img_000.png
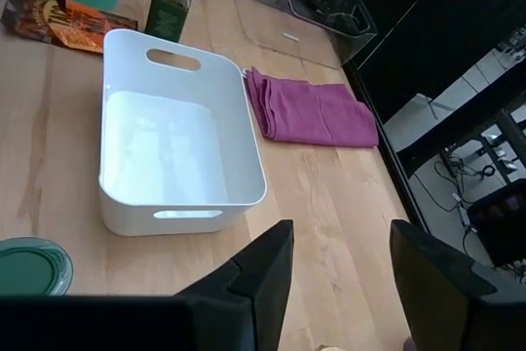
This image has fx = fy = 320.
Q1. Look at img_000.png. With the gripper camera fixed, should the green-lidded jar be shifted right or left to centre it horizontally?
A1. Right.

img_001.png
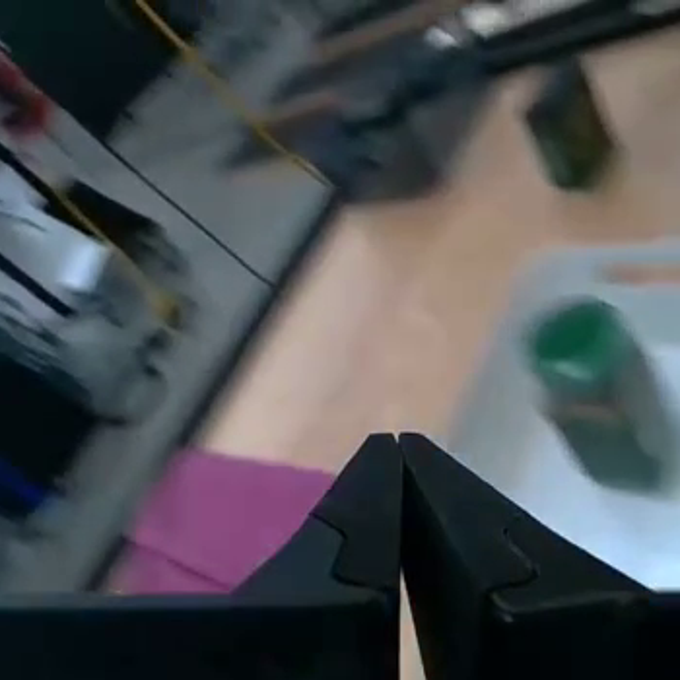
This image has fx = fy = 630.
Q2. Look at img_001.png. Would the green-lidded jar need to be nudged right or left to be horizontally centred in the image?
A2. Left.

